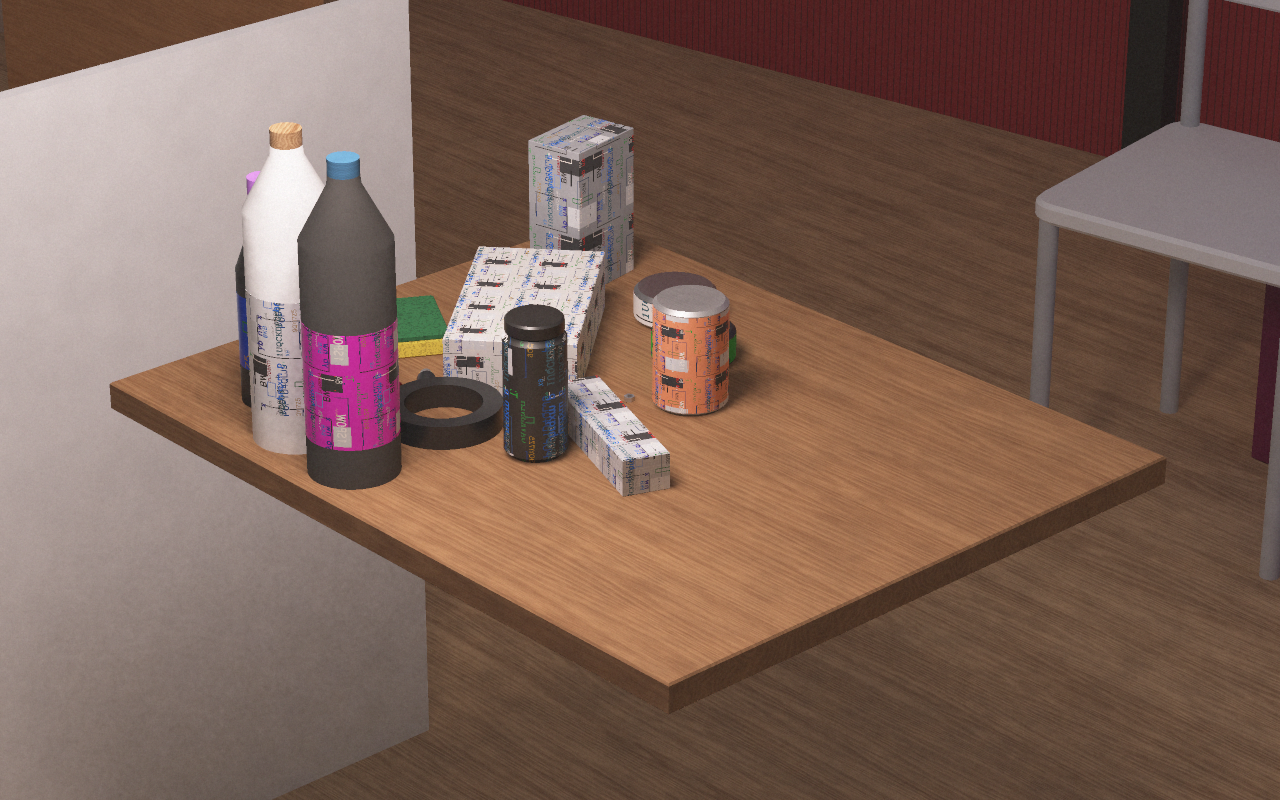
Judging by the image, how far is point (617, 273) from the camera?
362.4 cm

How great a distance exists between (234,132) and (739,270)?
6.469ft

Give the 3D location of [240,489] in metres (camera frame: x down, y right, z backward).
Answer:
(0.104, -0.464, -3.998)

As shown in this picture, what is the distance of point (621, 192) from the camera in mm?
3592

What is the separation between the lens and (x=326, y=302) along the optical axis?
309.9cm

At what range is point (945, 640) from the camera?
179.39 inches

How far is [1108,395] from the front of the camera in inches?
206.82

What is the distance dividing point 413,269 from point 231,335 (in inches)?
10.49

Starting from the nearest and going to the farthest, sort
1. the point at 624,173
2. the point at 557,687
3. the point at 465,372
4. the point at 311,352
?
1. the point at 311,352
2. the point at 465,372
3. the point at 624,173
4. the point at 557,687

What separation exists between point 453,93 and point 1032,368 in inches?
76.08

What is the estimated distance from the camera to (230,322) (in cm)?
390.8

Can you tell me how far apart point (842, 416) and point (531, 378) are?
0.328m

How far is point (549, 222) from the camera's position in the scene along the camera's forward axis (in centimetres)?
356.8

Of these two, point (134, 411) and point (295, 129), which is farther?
point (134, 411)

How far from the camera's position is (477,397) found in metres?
3.315

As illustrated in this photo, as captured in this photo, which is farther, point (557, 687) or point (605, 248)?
point (557, 687)

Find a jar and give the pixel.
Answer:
(535, 383)

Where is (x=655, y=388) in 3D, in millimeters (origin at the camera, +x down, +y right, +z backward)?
(-11, 15, -3326)

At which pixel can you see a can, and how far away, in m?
(690, 350), 3.285 m
